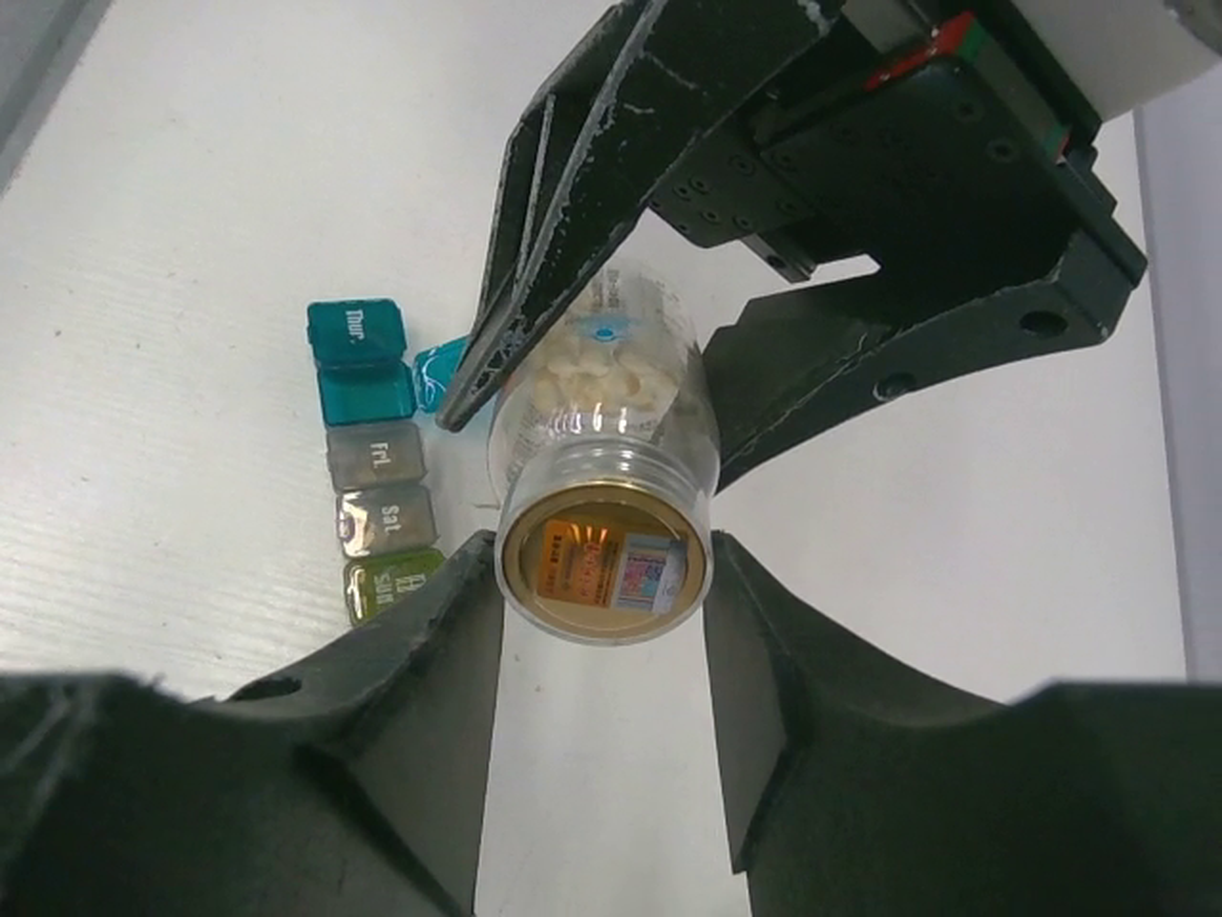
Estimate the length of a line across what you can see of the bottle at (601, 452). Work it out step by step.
True span: about 4.8 cm
Endpoints: (489, 452), (718, 452)
Span in pixels = 718 - 489 = 229 px
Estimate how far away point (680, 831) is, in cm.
33.6
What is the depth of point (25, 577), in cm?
27.8
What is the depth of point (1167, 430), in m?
0.560
